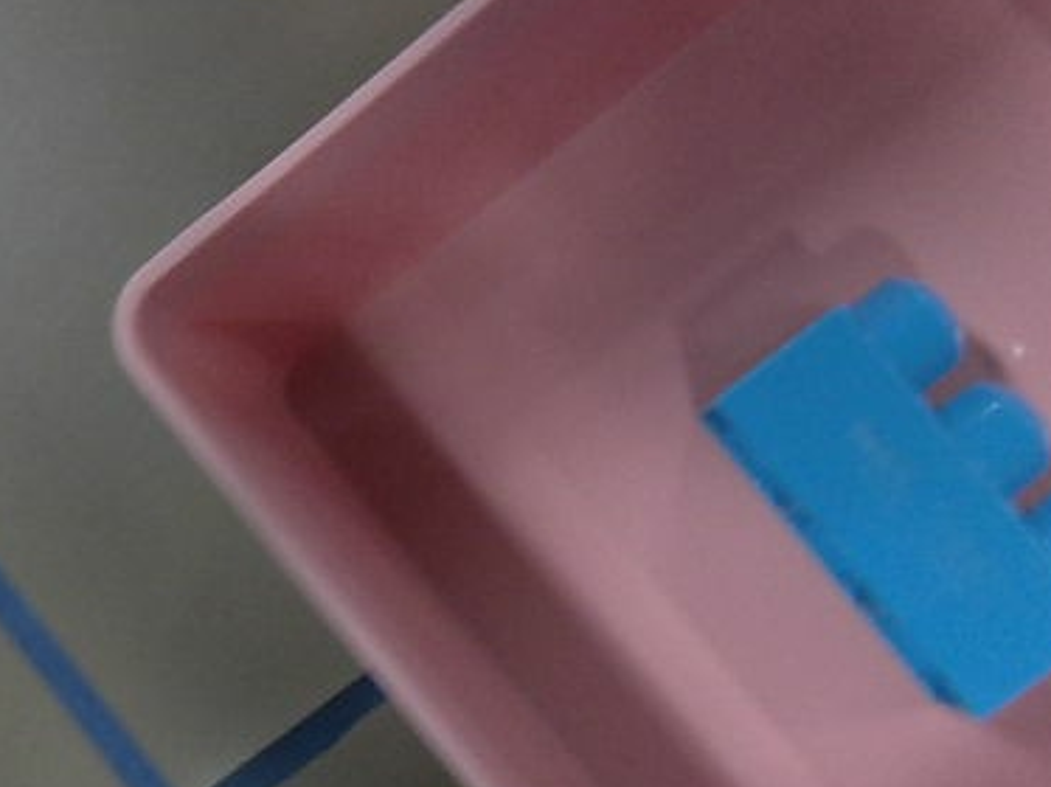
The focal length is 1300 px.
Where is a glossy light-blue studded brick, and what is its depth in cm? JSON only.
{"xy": [895, 484], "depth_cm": 29.5}
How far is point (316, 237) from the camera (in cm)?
27.6
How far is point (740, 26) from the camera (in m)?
0.33
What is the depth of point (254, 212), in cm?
24.0
